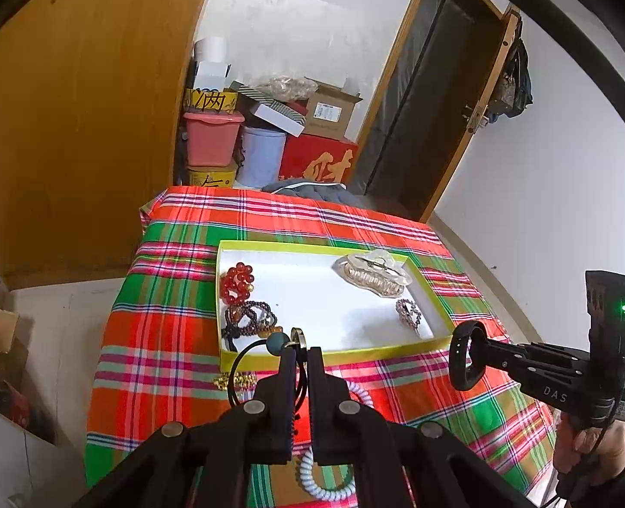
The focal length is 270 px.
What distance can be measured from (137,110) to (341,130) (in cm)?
93.4

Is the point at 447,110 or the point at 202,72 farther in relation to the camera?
the point at 447,110

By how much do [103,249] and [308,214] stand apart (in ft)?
2.332

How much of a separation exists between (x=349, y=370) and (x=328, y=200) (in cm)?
85.6

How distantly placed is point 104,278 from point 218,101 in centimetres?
75.4

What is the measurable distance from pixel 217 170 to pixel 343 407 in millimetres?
1009

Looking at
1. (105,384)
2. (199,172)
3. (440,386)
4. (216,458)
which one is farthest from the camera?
(199,172)

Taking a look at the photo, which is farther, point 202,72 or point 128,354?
point 202,72

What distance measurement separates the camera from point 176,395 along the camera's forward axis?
0.172m

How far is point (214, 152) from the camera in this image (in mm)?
885

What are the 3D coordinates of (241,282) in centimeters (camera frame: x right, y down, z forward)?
(-7.4, 2.9, 27.0)

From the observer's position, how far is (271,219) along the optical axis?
0.420 meters

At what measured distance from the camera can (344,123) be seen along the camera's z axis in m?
1.171

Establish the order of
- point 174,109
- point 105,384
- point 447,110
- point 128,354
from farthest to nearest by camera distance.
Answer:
point 447,110
point 174,109
point 128,354
point 105,384

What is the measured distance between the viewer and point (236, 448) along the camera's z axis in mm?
51

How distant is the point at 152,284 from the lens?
0.250 meters

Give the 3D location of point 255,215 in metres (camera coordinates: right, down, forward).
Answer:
(-0.091, -0.063, 0.418)

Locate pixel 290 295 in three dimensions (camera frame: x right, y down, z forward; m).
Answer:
(-0.025, 0.047, 0.299)

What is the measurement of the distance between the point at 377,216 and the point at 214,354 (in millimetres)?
439

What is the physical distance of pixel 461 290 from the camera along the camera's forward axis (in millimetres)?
433

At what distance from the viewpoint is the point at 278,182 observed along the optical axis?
1.063 m

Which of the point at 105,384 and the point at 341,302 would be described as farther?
the point at 341,302

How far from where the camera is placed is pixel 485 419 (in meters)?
0.228
